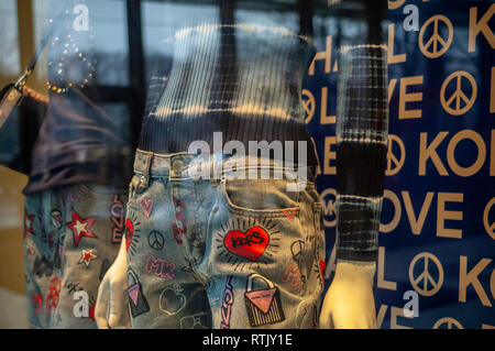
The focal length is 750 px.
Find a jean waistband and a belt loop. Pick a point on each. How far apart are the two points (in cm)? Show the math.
Jean waistband: at (213, 167), depth ~ 124.0 cm
Belt loop: at (145, 171), depth ~ 131.6 cm
Gap in the image plane ~ 12.3 cm
Depth gap = 131.6 - 124.0 = 7.6 cm
Straight-line distance = sqrt(gap in the image plane**2 + depth gap**2) = sqrt(12.3**2 + 7.6**2) = 14.5 cm
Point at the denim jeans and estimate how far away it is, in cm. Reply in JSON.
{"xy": [222, 244], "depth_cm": 121.8}
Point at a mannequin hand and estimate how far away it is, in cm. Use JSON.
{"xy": [113, 295], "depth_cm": 142.7}
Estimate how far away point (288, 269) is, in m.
1.216
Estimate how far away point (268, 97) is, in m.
1.252
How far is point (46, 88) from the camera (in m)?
1.555
